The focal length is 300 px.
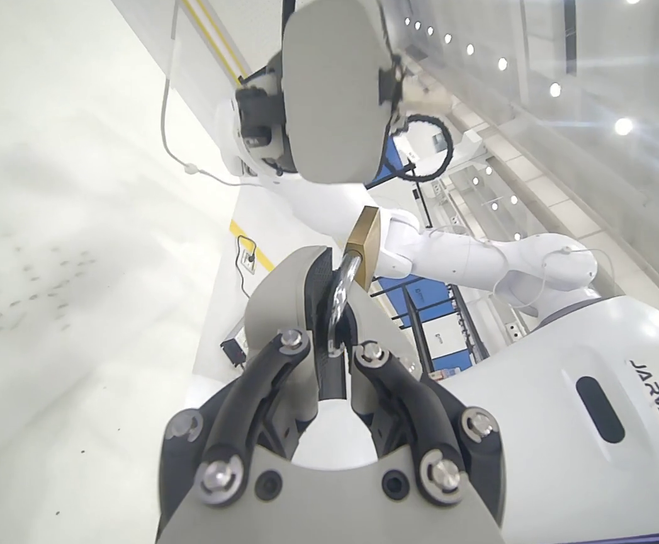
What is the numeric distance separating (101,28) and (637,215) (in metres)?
5.324

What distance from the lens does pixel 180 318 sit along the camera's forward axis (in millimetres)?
385

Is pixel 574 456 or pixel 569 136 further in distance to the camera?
pixel 569 136

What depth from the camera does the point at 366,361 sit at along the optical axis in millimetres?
92

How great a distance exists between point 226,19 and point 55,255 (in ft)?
10.209

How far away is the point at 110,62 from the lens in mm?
410

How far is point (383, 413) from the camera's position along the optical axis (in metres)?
0.088

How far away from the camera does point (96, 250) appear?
0.991ft

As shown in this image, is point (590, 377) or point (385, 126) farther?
point (590, 377)

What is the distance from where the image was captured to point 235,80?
112.03 inches

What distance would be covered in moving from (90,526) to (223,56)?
3368 millimetres

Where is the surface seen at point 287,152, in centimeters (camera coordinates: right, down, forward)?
(-2.0, -5.9, 14.8)

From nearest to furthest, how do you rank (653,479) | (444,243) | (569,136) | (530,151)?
(653,479) → (444,243) → (569,136) → (530,151)

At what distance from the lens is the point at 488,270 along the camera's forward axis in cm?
52.1

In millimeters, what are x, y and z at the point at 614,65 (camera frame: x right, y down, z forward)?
(3225, -2347, 3036)

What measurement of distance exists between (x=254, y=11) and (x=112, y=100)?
2.823m

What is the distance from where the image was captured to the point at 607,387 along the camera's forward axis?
306 millimetres
